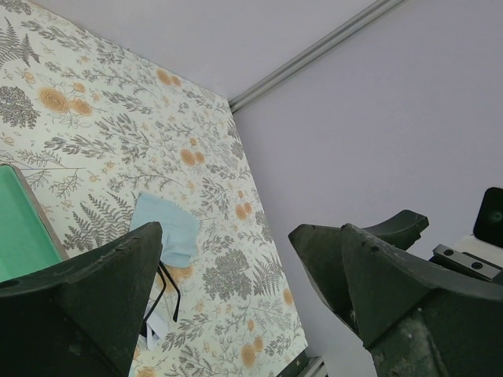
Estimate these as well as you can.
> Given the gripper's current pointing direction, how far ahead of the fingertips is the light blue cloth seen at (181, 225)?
22.9 centimeters.
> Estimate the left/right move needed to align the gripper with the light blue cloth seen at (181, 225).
12.9 centimeters to the left.
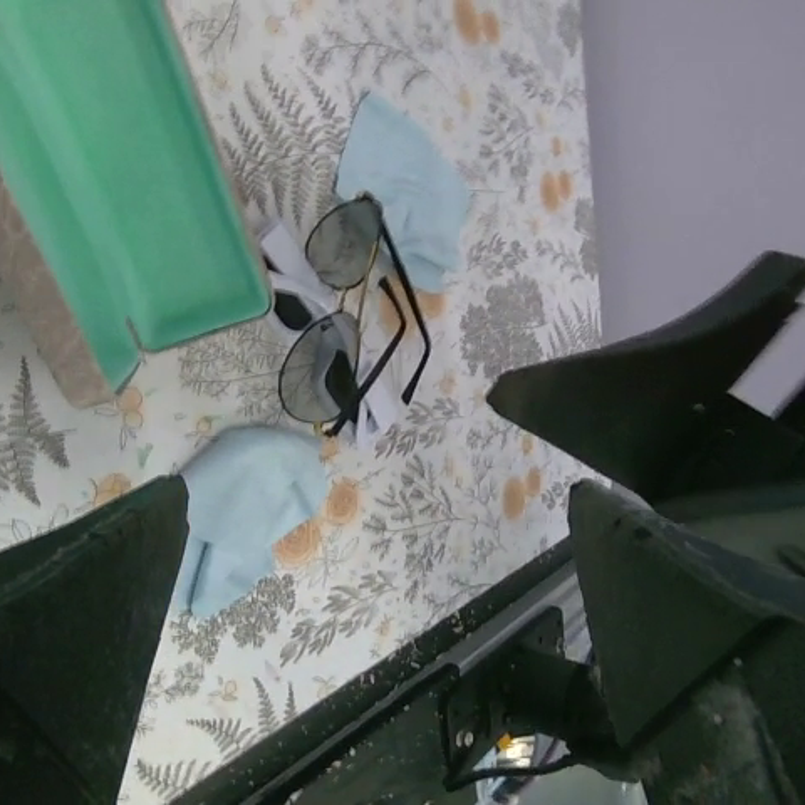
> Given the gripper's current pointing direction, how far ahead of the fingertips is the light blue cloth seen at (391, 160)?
34.4 centimeters.
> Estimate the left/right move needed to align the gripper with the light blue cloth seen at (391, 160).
0.7 centimeters to the right.
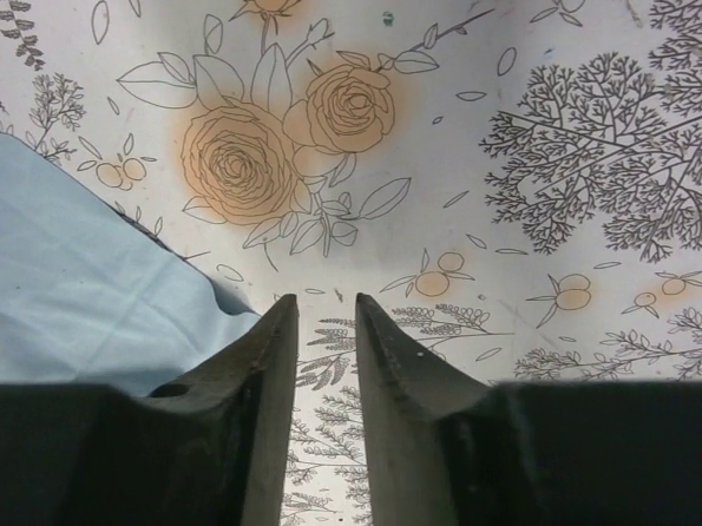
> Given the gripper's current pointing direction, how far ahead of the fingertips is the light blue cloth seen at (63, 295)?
2.9 centimeters.
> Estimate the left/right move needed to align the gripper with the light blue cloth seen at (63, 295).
11.1 centimeters to the left.
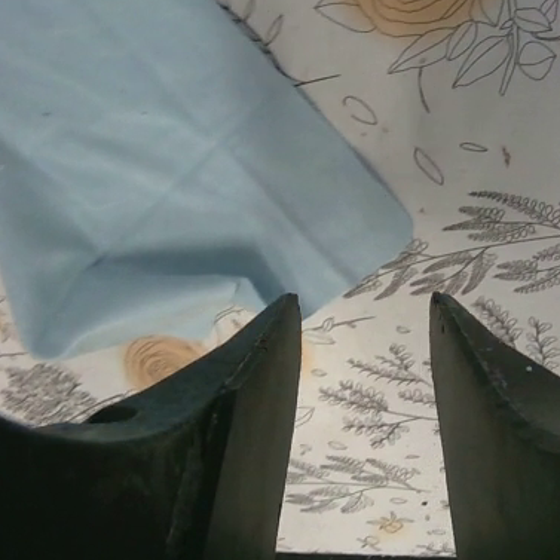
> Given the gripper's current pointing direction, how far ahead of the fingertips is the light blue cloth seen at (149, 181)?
5.0 centimeters.
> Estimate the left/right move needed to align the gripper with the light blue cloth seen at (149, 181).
6.7 centimeters to the left.
